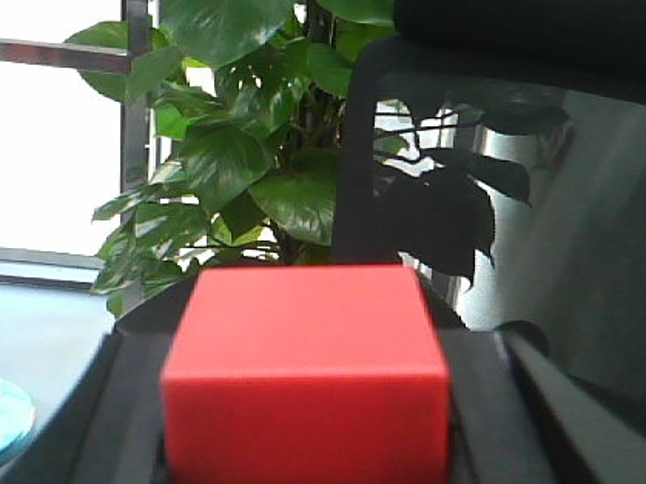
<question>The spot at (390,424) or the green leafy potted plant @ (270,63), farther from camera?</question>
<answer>the green leafy potted plant @ (270,63)</answer>
